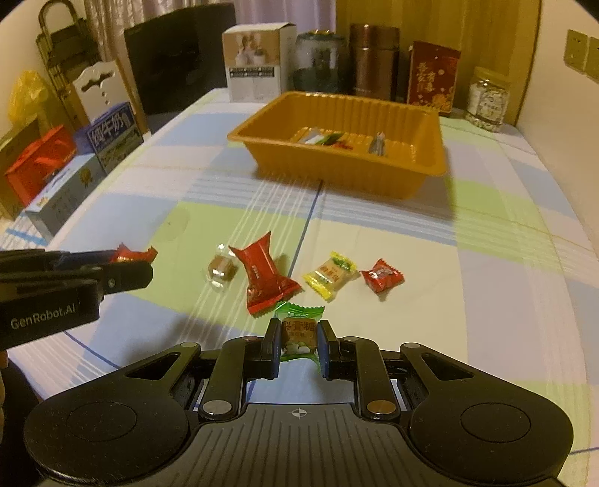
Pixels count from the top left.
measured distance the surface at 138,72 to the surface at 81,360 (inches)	39
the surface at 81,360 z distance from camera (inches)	8
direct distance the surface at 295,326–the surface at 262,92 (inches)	23
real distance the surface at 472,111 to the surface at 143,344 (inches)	29
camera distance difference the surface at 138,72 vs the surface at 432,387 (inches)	26
